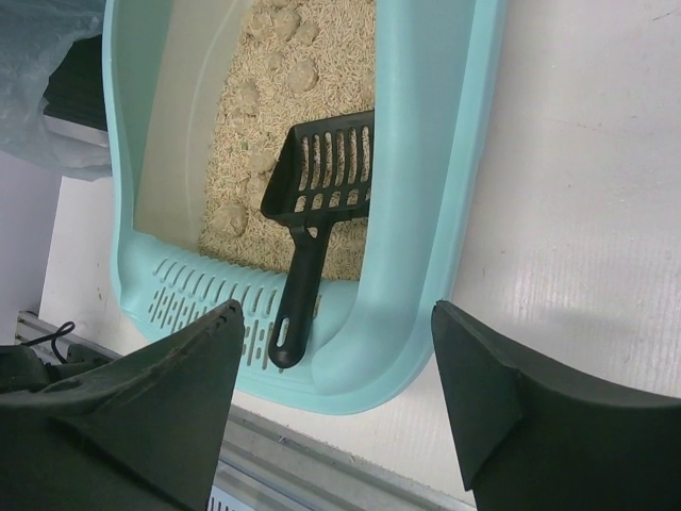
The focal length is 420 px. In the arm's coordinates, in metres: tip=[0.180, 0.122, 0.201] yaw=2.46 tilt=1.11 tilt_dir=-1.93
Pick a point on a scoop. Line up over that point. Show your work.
Scoop: at (320, 176)
Where the gripper would land: (428, 309)
Gap right in the image ≈ -0.122 m
Gap up in the image ≈ 0.116 m
Image right, in the arm's axes = (cos(yaw), sin(yaw)) = (cos(2.46), sin(2.46)) = (-0.777, 0.630)
Image up, in the arm's axes = (-sin(yaw), cos(yaw)) = (-0.630, -0.777)
Move = gap right × image right + gap up × image up = -0.122 × (-0.777, 0.630) + 0.116 × (-0.630, -0.777) = (0.022, -0.167) m
New position = tip + move = (0.180, 0.122) + (0.022, -0.167) = (0.202, -0.045) m
Length of the move = √(0.022² + (-0.167)²) = 0.168 m
Lined up before moving (within 0.02 m)? 0.168 ≥ 0.02, so no
